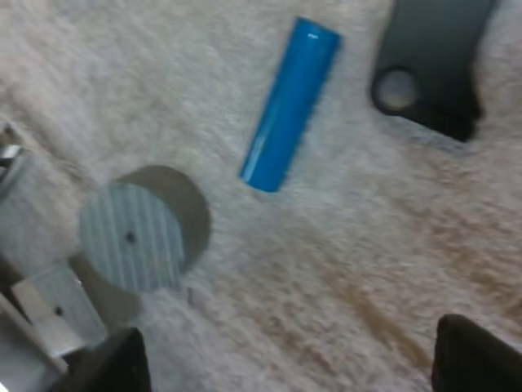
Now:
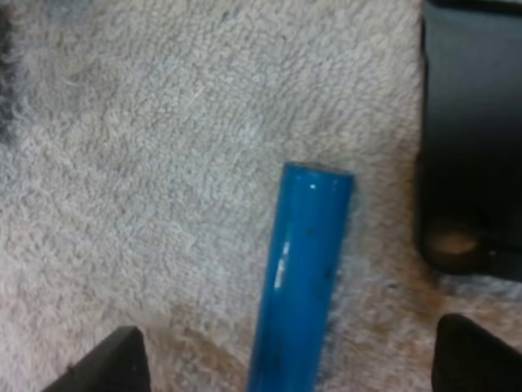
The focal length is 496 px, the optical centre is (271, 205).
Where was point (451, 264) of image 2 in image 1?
[388, 109]
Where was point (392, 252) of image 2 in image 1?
[356, 98]
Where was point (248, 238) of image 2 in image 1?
[261, 70]
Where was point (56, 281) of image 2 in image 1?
[120, 75]
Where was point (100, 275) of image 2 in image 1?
[152, 77]
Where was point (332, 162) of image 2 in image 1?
[330, 25]
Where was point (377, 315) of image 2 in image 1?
[335, 140]
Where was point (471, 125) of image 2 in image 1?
[423, 15]
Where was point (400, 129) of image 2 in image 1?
[381, 9]
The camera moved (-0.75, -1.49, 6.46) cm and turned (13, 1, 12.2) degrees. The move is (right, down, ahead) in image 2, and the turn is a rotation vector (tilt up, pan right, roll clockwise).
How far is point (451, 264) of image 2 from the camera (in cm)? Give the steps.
In image 1: (388, 109)
Lens distortion: small
With the camera's turn undone = (388, 109) rotated by (-13, -1, -12.2) degrees = (366, 201)
Shift in x = 366 − 451 = -85 px
Pixels from centre = 366 − 271 = 95 px
Depth = (focal length × move right − pixels from centre × move ahead) ÷ shift = (496 × (-0.75) − 95 × 6.46) ÷ (-85) = (-372 − 613.7) ÷ (-85) = -985.7 ÷ (-85) = 11.6 cm
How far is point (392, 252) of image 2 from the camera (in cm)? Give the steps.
In image 1: (356, 98)
Lens distortion: small
With the camera's turn undone = (356, 98) rotated by (-13, -1, -12.2) degrees = (333, 197)
Shift in x = 333 − 392 = -59 px
Pixels from centre = 333 − 271 = 62 px
Depth = (focal length × move right − pixels from centre × move ahead) ÷ shift = (496 × (-0.75) − 62 × 6.46) ÷ (-59) = (-372 − 400.52) ÷ (-59) = -772.52 ÷ (-59) = 13.1 cm
